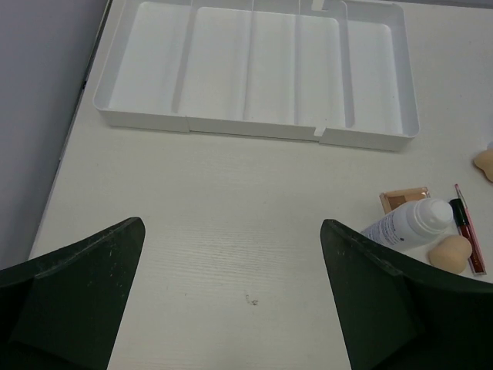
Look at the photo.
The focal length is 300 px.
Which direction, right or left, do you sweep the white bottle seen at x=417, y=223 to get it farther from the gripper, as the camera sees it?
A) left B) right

B) right

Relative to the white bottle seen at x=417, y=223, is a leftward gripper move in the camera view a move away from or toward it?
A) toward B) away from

B) away from

